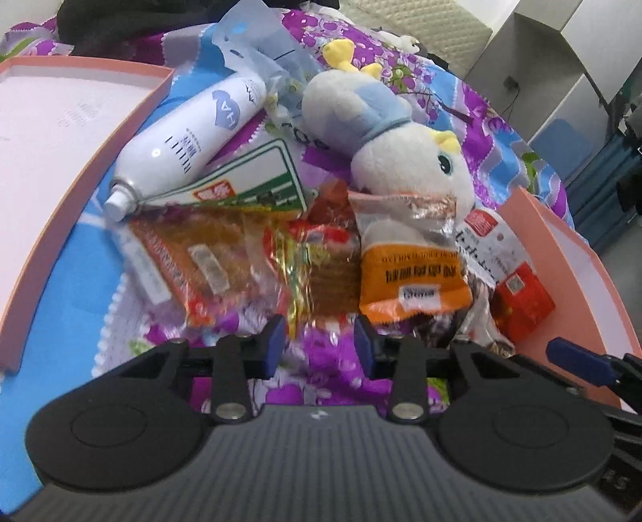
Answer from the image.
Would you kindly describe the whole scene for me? A white plush toy, a white bottle and several packaged items are piled on a purple, blue and white patterned fabric. Pink box-like pieces stand on the left and right, and dark gripper parts fill the bottom of the view. Pale furniture and a quilted cream surface can be seen in the background.
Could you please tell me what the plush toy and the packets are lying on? They are lying on a colourful patterned fabric with purple, white and blue areas.
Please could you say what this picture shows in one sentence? It shows a dark gripper in front of a pile of packaged items, a white bottle and a plush toy on patterned fabric, with pink box-like pieces on both sides.
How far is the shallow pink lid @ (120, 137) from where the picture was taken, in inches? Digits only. 8.0
